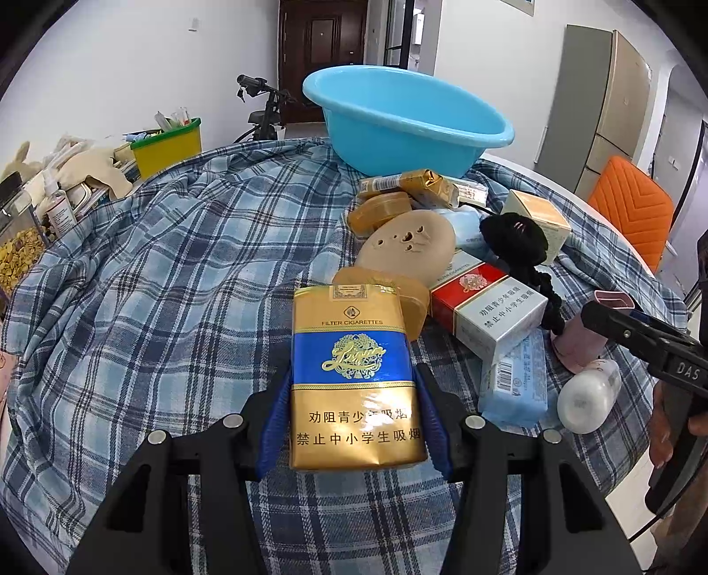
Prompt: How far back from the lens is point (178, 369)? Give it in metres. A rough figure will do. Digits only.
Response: 0.14

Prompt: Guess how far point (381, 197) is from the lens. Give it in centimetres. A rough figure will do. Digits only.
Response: 21

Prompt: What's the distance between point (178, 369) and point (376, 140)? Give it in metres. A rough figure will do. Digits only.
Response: 0.29

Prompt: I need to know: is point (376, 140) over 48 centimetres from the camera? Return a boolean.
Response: false

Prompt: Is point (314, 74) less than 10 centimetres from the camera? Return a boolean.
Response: false

